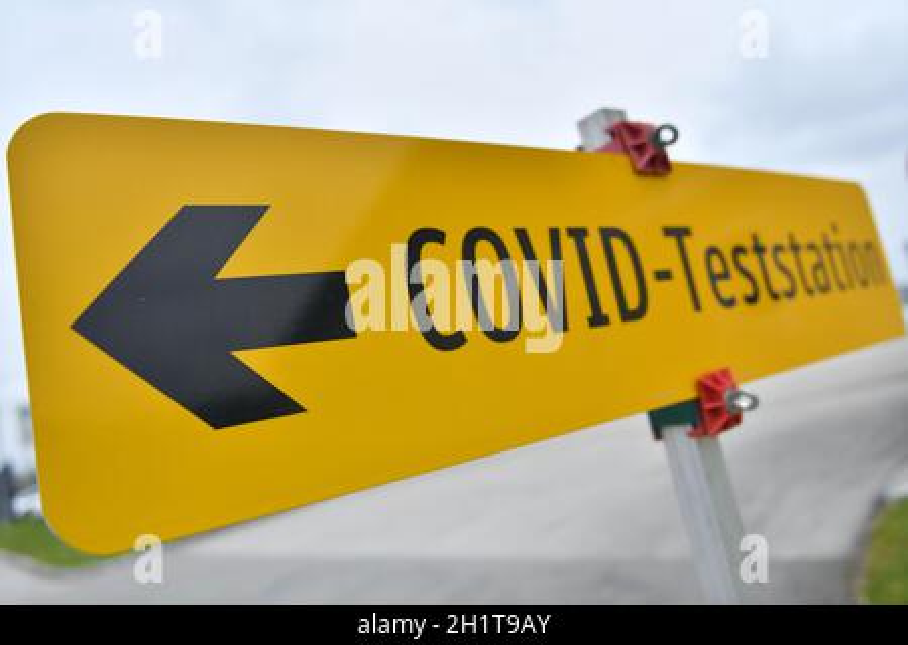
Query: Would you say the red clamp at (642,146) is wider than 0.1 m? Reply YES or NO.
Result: NO
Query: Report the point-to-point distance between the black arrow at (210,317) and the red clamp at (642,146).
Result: About 0.544 m
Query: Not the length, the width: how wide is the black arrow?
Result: About 0.159 m
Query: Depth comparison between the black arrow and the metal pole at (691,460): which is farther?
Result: The metal pole
